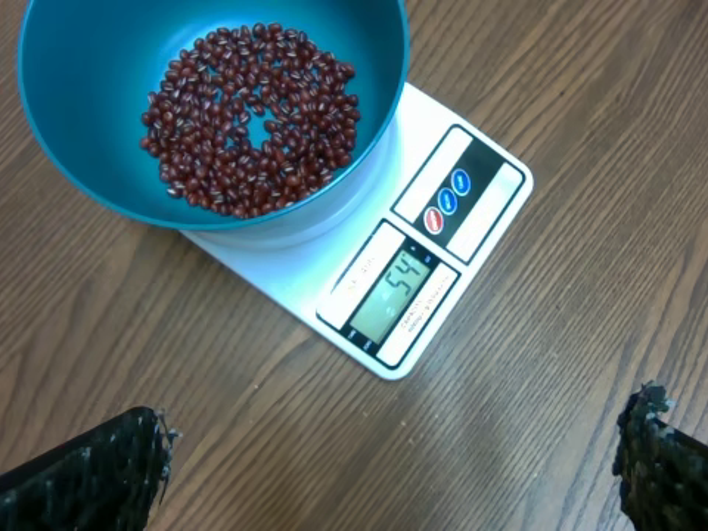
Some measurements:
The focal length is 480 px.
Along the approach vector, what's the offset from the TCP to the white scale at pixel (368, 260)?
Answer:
Around 17.4 cm.
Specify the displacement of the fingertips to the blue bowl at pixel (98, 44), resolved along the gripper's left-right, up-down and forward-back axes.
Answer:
Left by 14.8 cm, up by 6.8 cm, forward by 18.9 cm.
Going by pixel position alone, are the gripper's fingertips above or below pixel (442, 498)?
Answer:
Above.
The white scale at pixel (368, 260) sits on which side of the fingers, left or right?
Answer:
Left.
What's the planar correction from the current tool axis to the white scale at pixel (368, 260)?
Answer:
Left by 1.6 cm, down by 4.3 cm.
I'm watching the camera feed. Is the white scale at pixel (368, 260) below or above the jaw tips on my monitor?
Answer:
Above.
